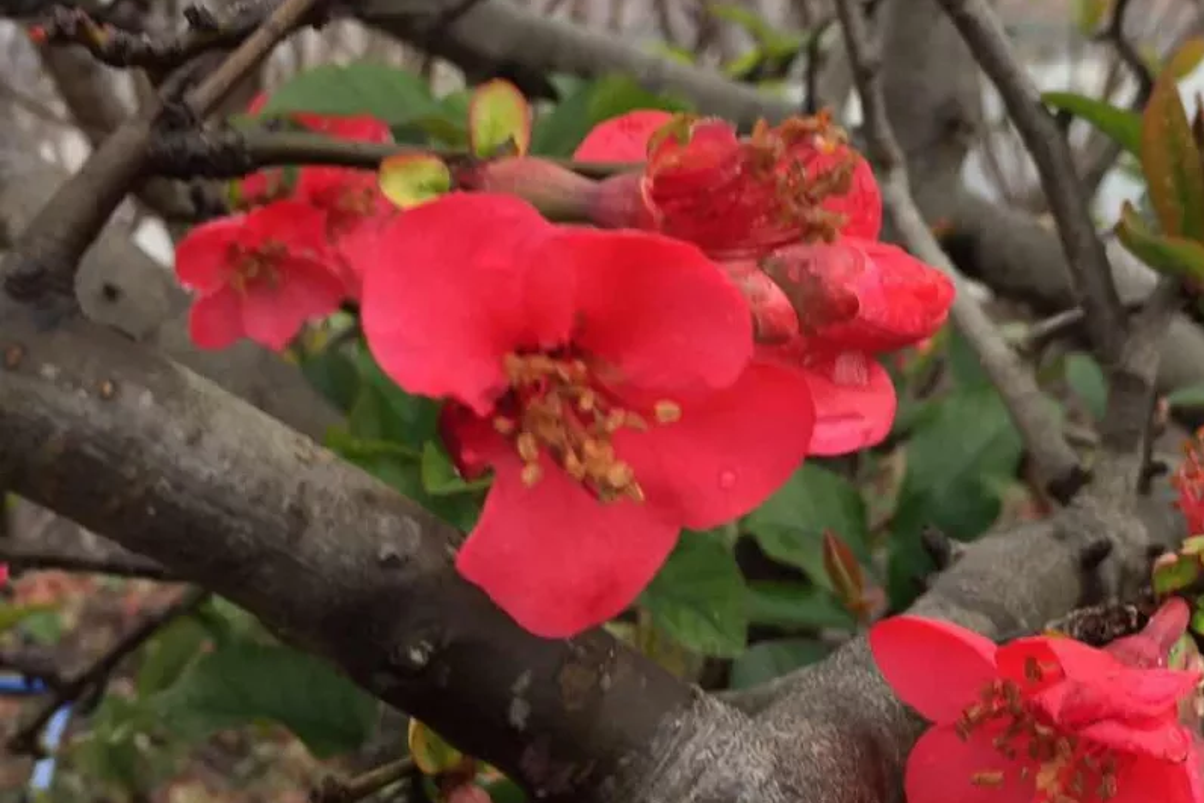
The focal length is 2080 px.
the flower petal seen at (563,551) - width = 1.8 centimeters
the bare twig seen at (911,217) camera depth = 31.3 centimeters
